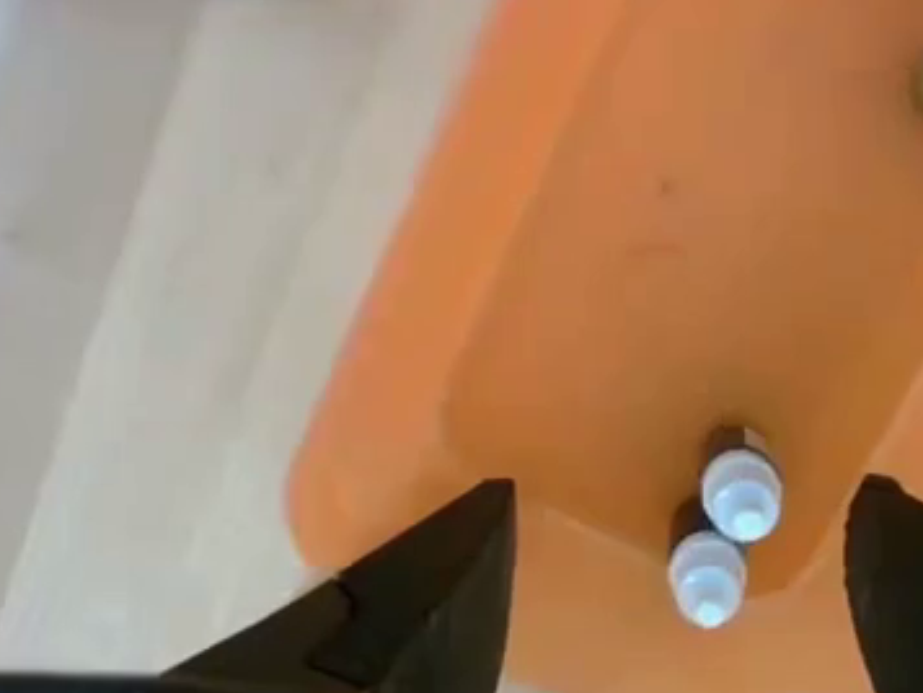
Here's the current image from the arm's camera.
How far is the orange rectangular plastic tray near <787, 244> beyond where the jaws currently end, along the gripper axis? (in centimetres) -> 10.9
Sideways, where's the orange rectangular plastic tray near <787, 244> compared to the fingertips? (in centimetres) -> 3.9 to the right
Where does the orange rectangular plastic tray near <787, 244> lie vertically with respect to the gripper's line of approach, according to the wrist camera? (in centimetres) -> 1.6 up
